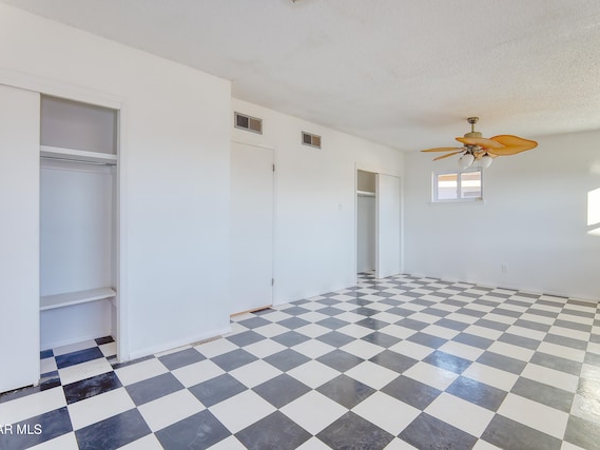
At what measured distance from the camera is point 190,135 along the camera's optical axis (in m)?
2.97

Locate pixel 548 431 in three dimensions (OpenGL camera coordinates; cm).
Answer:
(140, -116, -177)

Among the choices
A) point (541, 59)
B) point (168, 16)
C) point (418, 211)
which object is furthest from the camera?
point (418, 211)

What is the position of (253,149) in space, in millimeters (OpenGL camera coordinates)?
(-566, 931, -3953)

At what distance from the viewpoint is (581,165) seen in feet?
15.3

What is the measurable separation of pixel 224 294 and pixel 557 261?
4.99 meters

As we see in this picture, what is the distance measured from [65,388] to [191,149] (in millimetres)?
2059

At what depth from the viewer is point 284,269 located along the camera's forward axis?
4356mm

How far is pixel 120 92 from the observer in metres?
2.58

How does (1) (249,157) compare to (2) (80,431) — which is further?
(1) (249,157)

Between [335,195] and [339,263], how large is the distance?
1.11 metres

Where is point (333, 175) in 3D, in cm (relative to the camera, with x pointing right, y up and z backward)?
(53, 77, -502)

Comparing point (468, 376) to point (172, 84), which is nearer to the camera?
point (468, 376)

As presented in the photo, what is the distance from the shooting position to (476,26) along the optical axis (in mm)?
2219

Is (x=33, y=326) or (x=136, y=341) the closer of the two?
(x=33, y=326)

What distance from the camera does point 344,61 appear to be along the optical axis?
2.79 metres

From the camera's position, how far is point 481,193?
18.6ft

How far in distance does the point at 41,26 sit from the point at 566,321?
5617 millimetres

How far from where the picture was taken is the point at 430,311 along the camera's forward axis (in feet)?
13.2

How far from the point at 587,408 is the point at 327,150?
156 inches

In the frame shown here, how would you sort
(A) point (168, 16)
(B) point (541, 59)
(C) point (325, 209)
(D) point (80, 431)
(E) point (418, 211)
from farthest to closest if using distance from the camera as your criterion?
(E) point (418, 211), (C) point (325, 209), (B) point (541, 59), (A) point (168, 16), (D) point (80, 431)

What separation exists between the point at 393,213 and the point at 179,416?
532 cm

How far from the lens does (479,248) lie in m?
5.62
